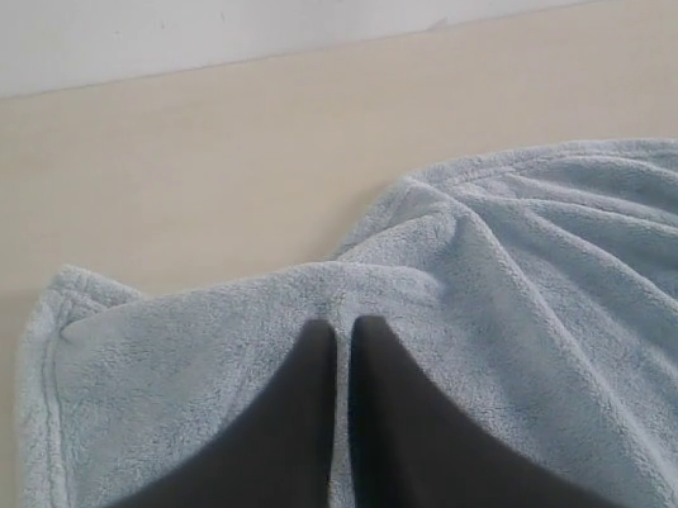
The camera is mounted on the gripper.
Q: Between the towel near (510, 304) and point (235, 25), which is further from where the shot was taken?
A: point (235, 25)
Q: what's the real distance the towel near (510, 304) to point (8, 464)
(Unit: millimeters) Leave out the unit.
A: 288
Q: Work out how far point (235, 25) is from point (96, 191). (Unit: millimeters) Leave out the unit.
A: 201
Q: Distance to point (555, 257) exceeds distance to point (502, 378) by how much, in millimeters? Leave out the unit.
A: 60
